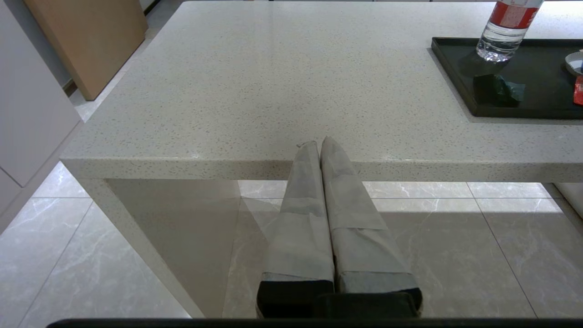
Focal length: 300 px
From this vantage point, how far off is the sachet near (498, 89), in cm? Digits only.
45.3
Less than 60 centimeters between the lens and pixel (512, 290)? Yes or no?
no
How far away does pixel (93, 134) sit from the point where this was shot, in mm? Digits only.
409
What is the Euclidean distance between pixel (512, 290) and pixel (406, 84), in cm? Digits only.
106.7
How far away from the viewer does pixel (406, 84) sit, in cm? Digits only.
50.2
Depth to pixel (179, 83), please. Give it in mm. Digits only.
500
